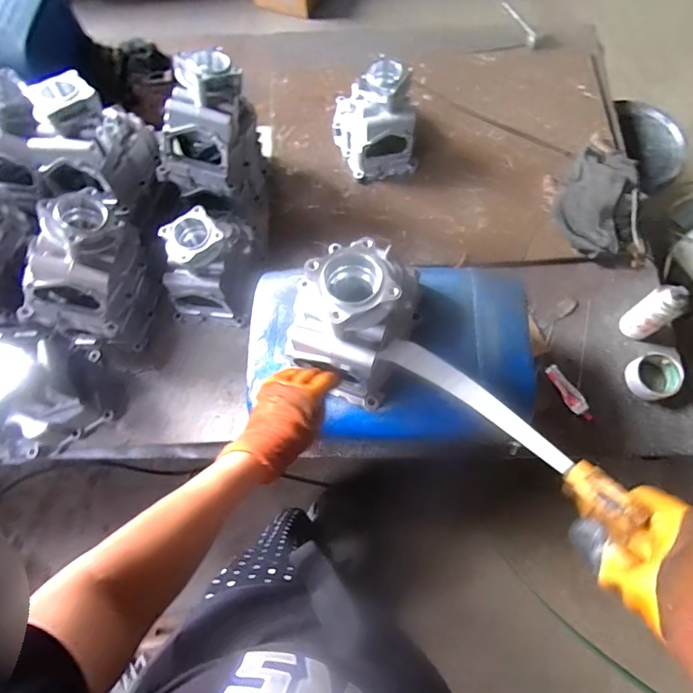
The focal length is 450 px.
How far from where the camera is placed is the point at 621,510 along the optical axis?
293mm

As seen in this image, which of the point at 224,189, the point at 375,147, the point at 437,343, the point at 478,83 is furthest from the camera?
the point at 478,83

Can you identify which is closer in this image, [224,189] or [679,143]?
[224,189]

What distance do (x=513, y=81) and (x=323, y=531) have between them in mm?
1274

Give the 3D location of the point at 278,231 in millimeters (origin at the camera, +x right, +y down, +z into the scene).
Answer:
(-154, -260, 1013)

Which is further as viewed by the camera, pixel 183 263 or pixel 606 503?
pixel 183 263

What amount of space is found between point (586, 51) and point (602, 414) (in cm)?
93.7

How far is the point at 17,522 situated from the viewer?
1.24m

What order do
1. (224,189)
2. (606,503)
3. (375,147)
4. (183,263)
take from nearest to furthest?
(606,503)
(183,263)
(224,189)
(375,147)

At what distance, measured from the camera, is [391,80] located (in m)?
0.93

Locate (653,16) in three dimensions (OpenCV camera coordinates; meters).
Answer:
(1.260, -1.354, 1.836)

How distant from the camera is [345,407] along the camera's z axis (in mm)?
684

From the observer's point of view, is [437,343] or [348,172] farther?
[348,172]

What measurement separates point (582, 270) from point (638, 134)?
1.869ft

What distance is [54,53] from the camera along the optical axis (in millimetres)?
1090

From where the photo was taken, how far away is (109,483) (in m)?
1.30

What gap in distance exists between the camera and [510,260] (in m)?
1.00

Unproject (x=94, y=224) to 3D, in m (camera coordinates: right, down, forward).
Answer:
(-0.408, -0.198, 0.724)

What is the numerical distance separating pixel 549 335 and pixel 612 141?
1.702 ft

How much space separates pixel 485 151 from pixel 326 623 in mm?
1063

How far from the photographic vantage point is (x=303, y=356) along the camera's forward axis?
59.8cm

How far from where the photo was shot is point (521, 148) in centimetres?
107.7

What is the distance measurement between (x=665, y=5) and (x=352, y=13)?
1.29 metres
